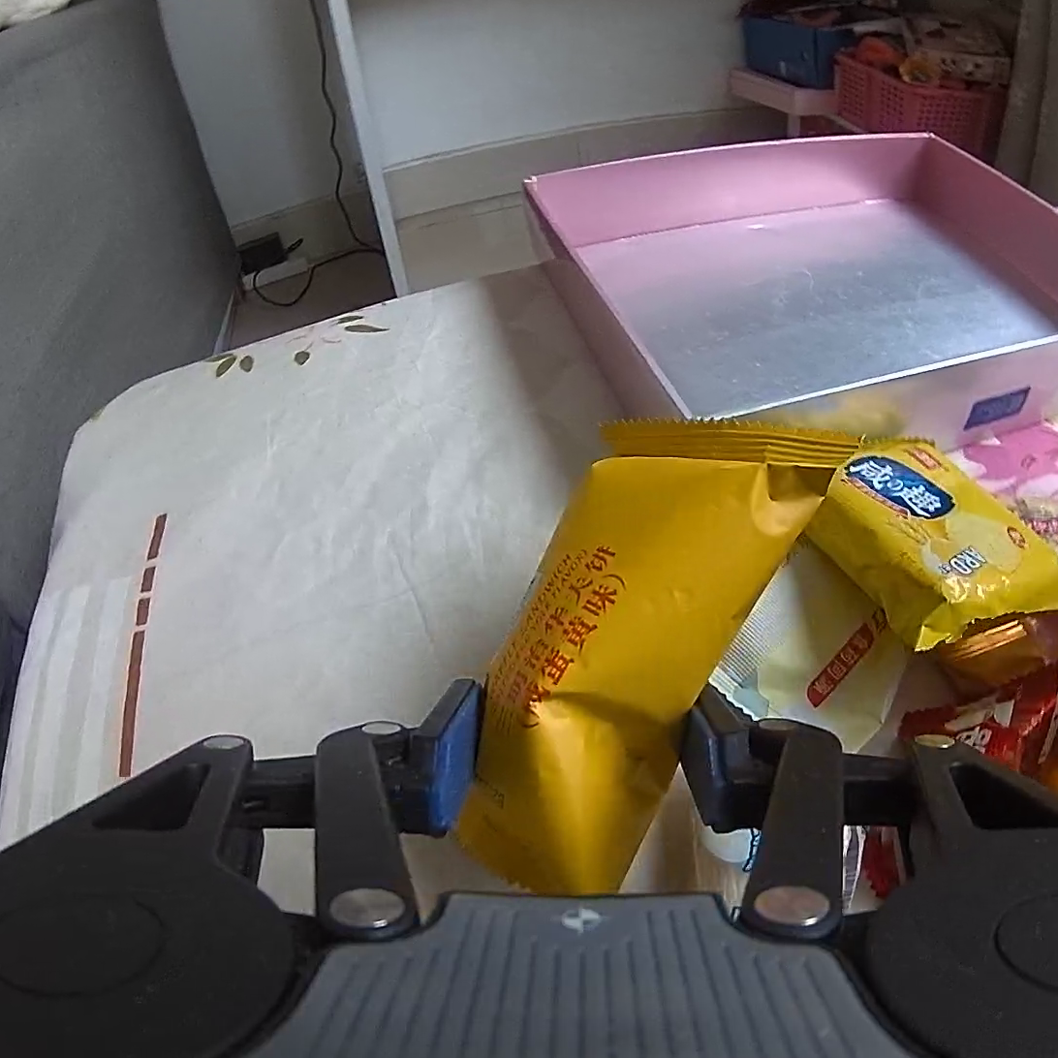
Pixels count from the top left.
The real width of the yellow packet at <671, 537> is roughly 3.8 cm.
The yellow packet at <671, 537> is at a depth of 13.0 cm.
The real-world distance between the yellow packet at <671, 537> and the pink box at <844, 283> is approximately 24.3 cm.
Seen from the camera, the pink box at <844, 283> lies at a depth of 31.2 cm.
